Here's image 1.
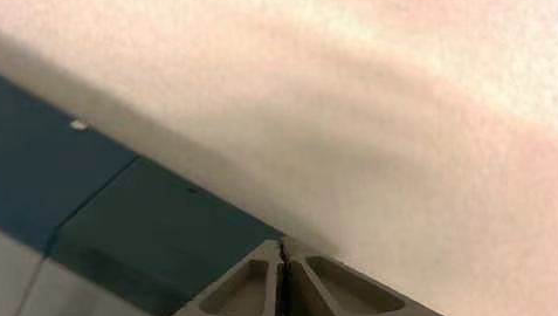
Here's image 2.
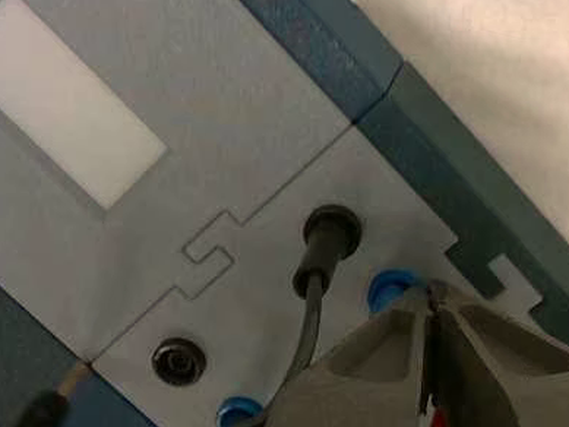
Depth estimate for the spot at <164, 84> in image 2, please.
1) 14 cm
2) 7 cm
1) 14 cm
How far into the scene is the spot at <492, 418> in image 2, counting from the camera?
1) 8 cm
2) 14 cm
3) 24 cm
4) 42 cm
1) 8 cm
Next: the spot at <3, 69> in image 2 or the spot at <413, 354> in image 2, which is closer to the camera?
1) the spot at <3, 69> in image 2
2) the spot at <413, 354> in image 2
2) the spot at <413, 354> in image 2
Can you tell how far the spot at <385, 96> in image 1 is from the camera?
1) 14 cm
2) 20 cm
2) 20 cm
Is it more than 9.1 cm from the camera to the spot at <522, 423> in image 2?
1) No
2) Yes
1) No
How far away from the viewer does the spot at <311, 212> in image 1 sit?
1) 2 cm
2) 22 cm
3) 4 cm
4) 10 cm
2) 22 cm
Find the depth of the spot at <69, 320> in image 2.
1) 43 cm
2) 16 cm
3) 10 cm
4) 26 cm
2) 16 cm
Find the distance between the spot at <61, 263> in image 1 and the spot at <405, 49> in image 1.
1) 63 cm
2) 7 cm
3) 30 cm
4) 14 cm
4) 14 cm
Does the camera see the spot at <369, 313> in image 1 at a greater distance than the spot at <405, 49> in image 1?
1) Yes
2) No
2) No
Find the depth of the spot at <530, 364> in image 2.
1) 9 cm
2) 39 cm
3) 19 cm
1) 9 cm
